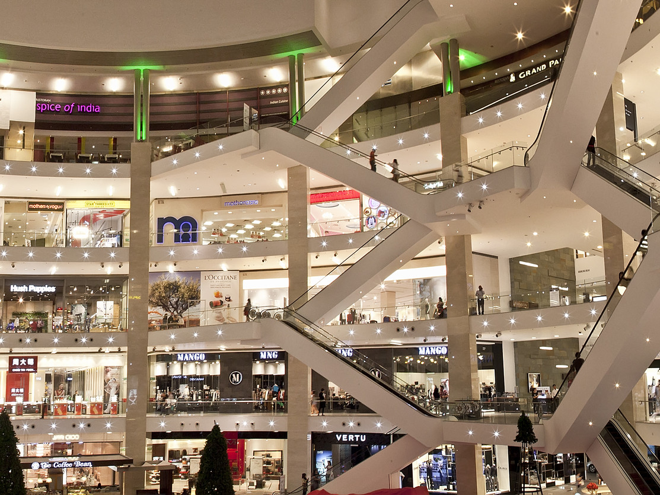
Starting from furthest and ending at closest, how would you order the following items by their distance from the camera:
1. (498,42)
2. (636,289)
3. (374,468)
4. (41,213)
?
(41,213) → (498,42) → (374,468) → (636,289)

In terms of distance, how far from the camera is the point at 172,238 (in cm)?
3126

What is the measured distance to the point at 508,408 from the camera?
63.2ft

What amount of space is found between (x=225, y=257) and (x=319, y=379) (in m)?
6.04

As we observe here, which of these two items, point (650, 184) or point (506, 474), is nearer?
point (650, 184)

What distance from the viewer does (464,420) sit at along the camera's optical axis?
2000 centimetres

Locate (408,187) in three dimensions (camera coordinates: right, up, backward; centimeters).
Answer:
(211, 162, -2184)

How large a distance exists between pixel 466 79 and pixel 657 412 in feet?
44.5

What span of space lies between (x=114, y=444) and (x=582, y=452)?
57.7 feet

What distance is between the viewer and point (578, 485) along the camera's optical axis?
22179 millimetres

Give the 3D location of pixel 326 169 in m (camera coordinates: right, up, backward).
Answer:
(-0.10, 2.26, -23.70)

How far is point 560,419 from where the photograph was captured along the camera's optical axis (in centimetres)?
1730

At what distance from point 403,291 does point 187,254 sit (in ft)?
26.7

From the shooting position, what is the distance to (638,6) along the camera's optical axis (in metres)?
15.3

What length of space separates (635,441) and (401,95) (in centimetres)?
1645

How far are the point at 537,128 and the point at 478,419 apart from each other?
950 centimetres

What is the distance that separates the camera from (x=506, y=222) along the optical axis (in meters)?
22.8

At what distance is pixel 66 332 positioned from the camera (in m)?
27.0

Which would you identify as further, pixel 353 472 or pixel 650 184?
pixel 353 472

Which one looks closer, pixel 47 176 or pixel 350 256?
pixel 350 256

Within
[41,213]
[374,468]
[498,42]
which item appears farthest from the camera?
[41,213]

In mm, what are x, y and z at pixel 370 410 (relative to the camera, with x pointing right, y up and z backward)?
(1222, -4944, -24707)

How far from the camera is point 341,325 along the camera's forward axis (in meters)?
25.3
